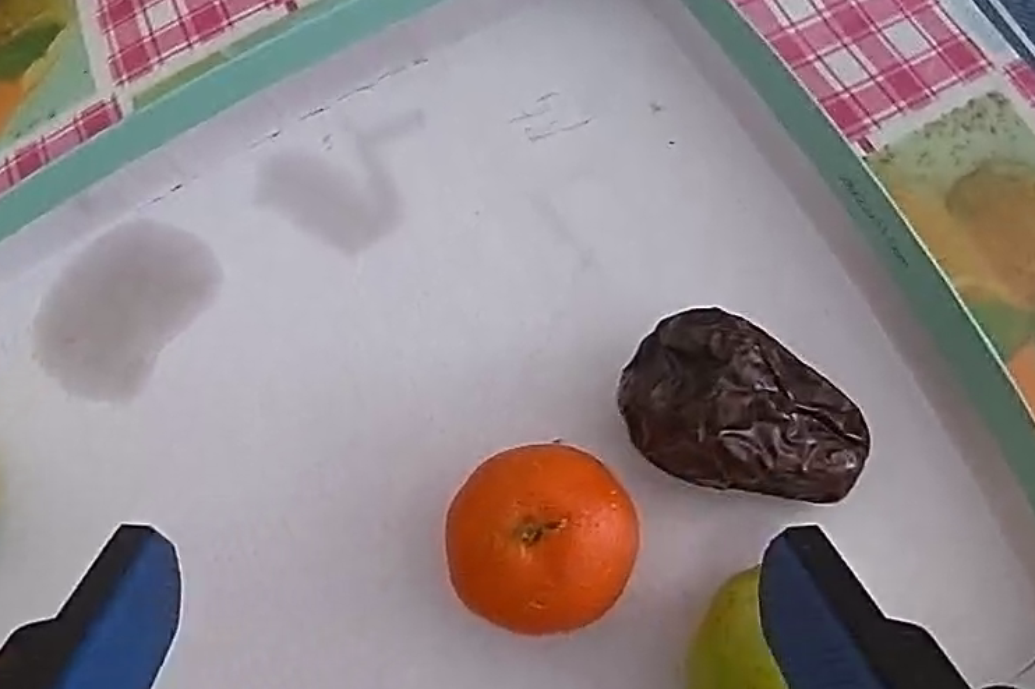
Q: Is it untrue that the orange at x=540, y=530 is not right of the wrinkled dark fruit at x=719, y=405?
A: No
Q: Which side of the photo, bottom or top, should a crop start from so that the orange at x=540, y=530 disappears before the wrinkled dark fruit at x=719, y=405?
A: Bottom
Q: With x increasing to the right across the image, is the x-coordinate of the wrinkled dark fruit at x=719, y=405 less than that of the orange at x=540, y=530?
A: No
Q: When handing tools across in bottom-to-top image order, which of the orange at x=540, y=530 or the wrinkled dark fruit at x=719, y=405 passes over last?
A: The wrinkled dark fruit
